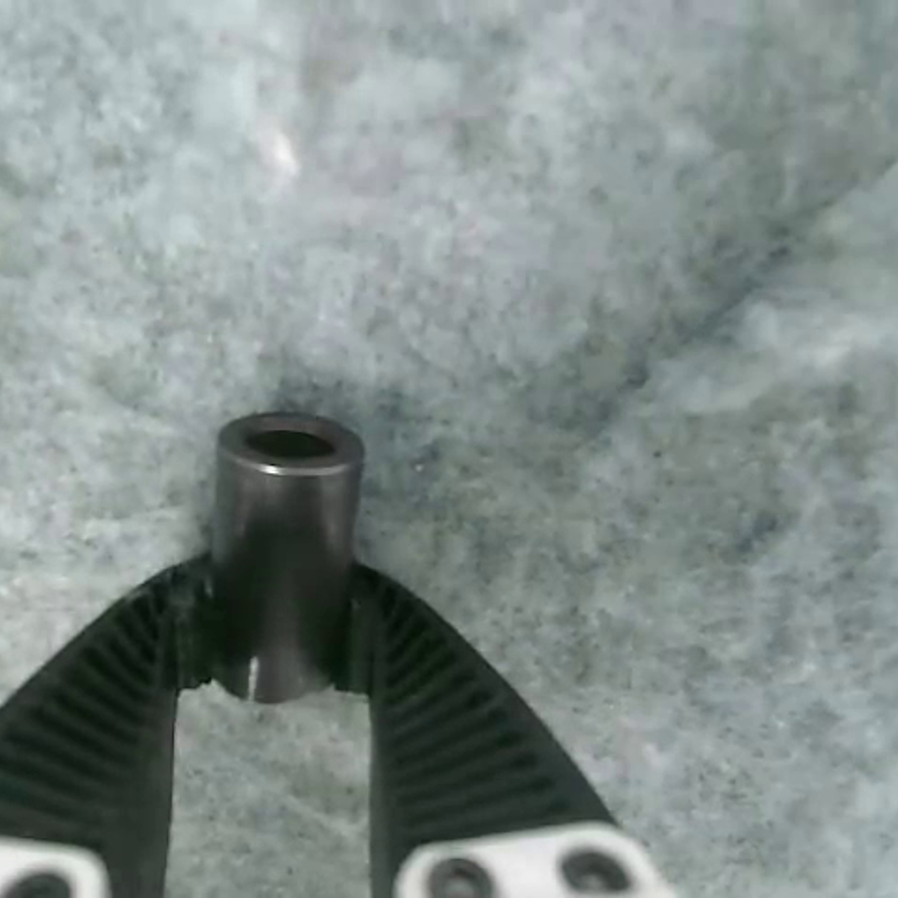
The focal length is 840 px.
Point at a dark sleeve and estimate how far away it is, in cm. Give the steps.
Pixel: (287, 534)
Endpoints: (274, 701), (292, 412)
Size in the image = √((292 − 274)² + (701 − 412)²) = 290 px
Real size ≈ 3.8 cm
Distance from the camera = focal length × real size ÷ size in the image = 840 × 3.8 ÷ 290 = 11.0 cm
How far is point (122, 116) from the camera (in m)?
0.106
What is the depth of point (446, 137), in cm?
10.8
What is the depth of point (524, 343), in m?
0.116
